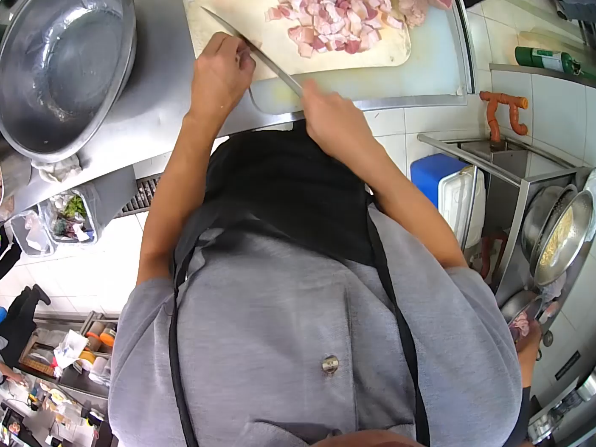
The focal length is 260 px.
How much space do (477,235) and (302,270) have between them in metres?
1.416

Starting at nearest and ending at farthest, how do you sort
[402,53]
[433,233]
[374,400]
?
[374,400] < [433,233] < [402,53]

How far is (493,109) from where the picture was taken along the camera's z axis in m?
1.151

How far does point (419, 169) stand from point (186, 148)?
1.401m

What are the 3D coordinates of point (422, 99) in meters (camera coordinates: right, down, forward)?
(0.244, -0.231, 0.417)

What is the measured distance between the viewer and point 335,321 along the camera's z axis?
16.5 centimetres

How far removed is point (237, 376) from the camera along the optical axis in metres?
0.156

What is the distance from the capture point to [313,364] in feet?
0.511

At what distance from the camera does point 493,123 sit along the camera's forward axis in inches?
47.25

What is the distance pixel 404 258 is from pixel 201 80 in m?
0.307

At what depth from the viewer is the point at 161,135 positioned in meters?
0.402

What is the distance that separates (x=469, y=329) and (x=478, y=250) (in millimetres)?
1864

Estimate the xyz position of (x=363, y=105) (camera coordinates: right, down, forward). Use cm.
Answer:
(11.8, -20.2, 40.9)

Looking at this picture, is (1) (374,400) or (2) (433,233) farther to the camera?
(2) (433,233)

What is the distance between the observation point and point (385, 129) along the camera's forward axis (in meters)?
1.273

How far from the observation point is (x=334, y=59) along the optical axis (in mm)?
346

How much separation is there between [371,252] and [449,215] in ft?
3.852

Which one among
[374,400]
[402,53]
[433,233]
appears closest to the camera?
[374,400]

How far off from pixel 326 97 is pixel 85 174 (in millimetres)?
504

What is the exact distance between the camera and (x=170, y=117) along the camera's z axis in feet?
1.259

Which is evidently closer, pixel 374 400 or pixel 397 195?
pixel 374 400

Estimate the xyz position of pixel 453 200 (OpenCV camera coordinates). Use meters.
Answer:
(0.765, -0.109, 1.104)
